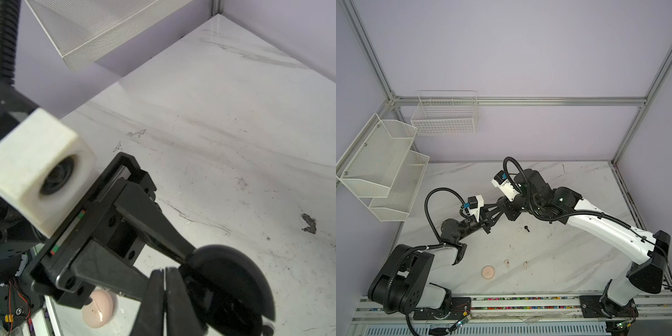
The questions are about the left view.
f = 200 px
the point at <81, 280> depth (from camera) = 126 mm.
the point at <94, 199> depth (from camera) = 143 mm.
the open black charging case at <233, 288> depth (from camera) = 99 mm.
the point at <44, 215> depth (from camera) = 80 mm.
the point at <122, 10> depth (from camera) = 452 mm.
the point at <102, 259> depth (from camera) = 115 mm.
